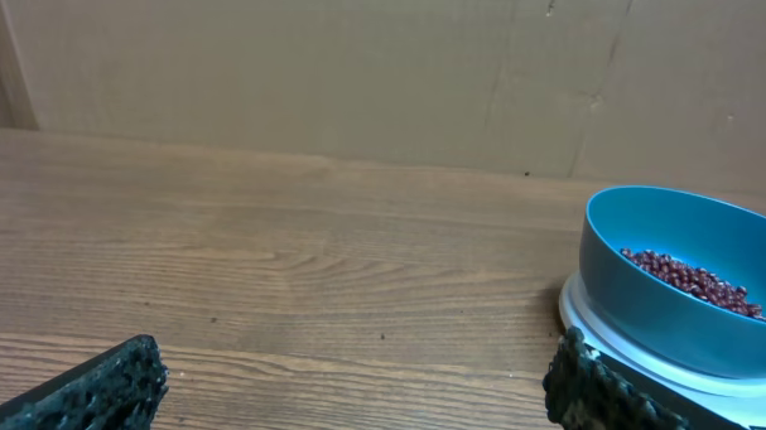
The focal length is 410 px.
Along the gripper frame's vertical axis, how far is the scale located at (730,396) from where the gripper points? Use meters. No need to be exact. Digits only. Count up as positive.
-0.15
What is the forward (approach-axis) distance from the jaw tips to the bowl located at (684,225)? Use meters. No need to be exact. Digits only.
0.24
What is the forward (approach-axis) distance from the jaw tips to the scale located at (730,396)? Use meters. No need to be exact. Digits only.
0.11
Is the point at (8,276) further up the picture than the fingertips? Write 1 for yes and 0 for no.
1
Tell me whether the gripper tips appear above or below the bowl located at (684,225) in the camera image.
below
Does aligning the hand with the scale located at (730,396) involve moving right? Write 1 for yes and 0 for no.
1
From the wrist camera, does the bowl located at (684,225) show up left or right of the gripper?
right
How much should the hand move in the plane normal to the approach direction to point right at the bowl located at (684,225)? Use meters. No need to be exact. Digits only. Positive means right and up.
[0.28, -0.09]
